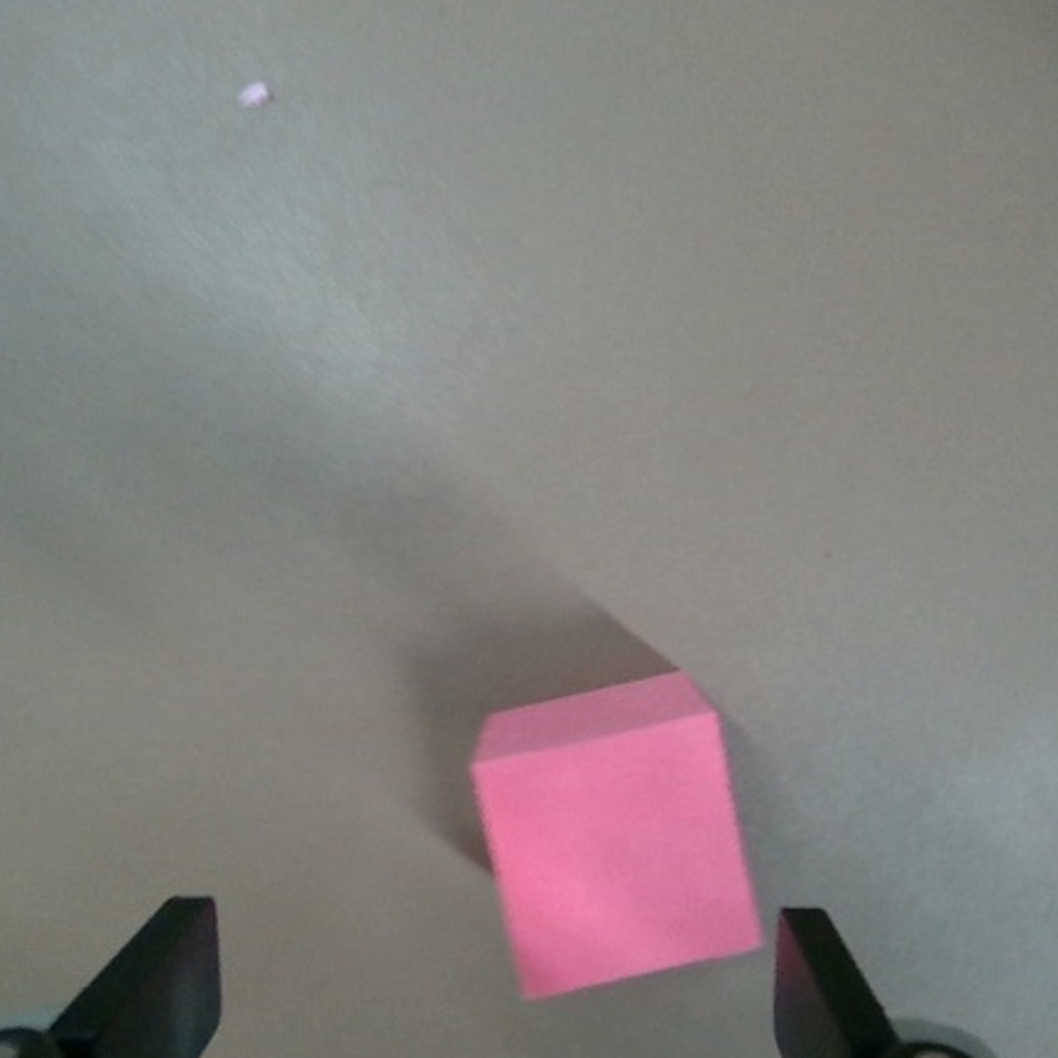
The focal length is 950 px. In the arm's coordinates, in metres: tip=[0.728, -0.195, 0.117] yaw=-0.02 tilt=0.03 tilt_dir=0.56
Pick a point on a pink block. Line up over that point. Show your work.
Pink block: at (603, 787)
Where the gripper would land: (508, 839)
Gap right in the image ≈ 0.023 m
Gap up in the image ≈ 0.012 m
Image right, in the arm's axes = (cos(yaw), sin(yaw)) = (cos(-0.02), sin(-0.02)) = (1.000, -0.020)
Image up, in the arm's axes = (-sin(yaw), cos(yaw)) = (0.020, 1.000)
Move = gap right × image right + gap up × image up = 0.023 × (1.000, -0.020) + 0.012 × (0.020, 1.000) = (0.023, 0.012) m
New position = tip + move = (0.728, -0.195) + (0.023, 0.012) = (0.751, -0.183) m
Distance to move = √(0.023² + 0.012²) = 0.026 m
Lined up already (within 0.02 m)? 0.026 ≥ 0.02, so no
